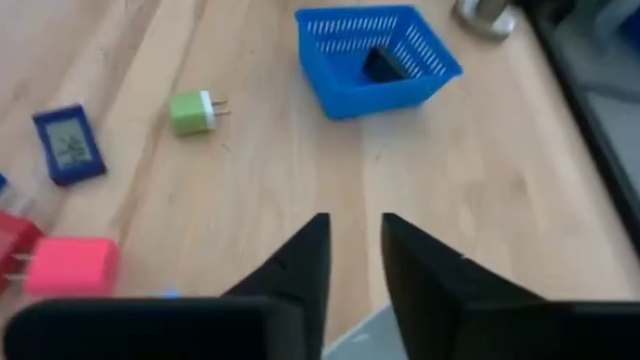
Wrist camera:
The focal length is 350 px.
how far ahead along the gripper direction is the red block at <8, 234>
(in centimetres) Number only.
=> 9
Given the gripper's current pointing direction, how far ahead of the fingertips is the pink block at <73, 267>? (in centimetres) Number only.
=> 8
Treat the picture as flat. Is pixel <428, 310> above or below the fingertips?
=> Below.
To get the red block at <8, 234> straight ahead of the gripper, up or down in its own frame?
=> down
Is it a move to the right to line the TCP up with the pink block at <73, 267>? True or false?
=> False.
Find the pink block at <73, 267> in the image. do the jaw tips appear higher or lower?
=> Higher.
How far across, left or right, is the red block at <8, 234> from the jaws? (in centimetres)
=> 20 to the left
